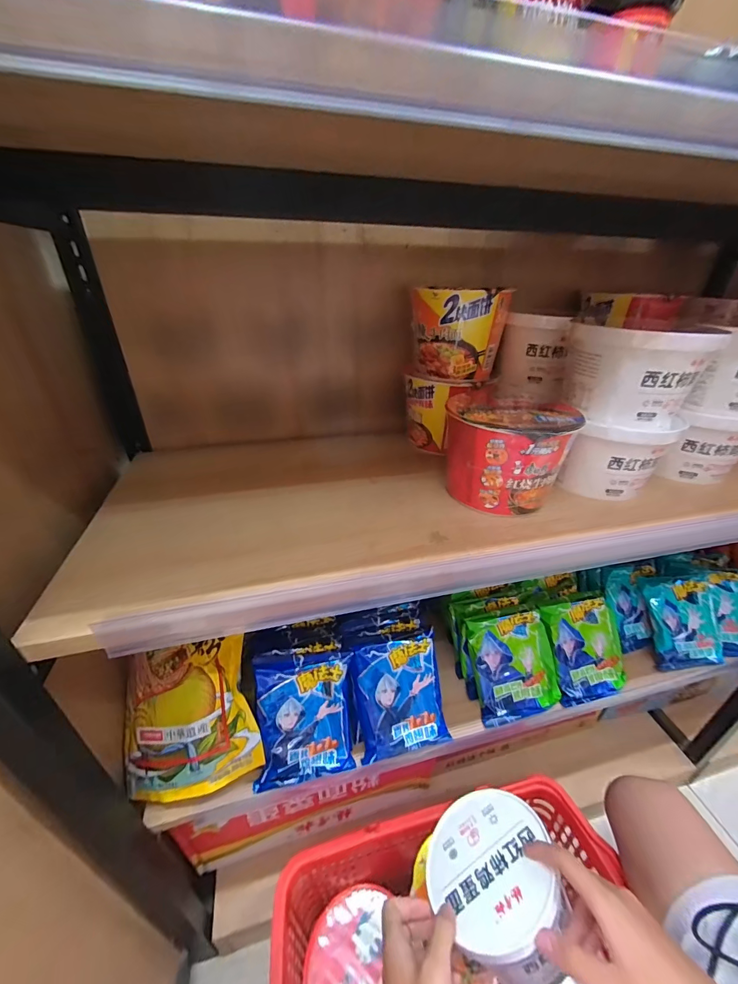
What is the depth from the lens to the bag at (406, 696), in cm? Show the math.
Edges: (387, 634), (408, 753)
Actual size across the line of sight ≈ 16.7 cm
Size in pixels = √((408 − 387)² + (753 − 634)²) = 121 px
Focal length ≈ 370 px
Distance = focal length × actual size ÷ size in pixels = 370 × 16.7 ÷ 121 = 51.1 cm
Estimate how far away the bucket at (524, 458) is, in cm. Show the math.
Edges: (447, 422), (585, 422)
Actual size across the line of sight ≈ 16.1 cm
Size in pixels = 585 − 447 = 138 px
Distance = focal length × actual size ÷ size in pixels = 370 × 16.1 ÷ 138 = 43.2 cm
